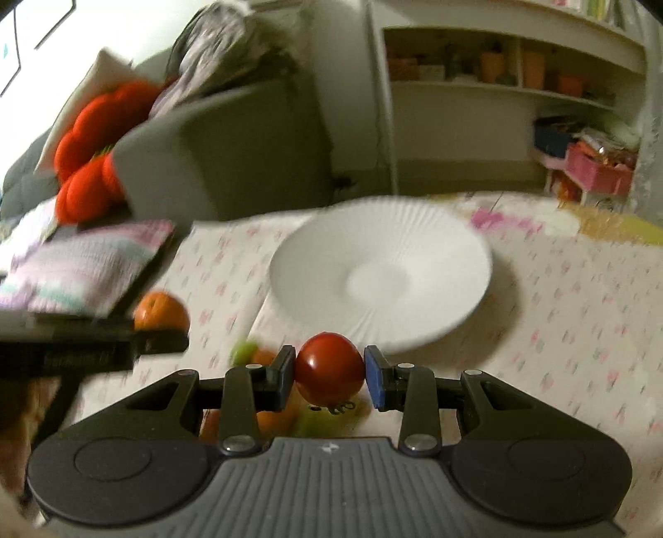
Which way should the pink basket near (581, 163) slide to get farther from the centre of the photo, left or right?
right
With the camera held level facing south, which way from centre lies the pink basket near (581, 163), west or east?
west
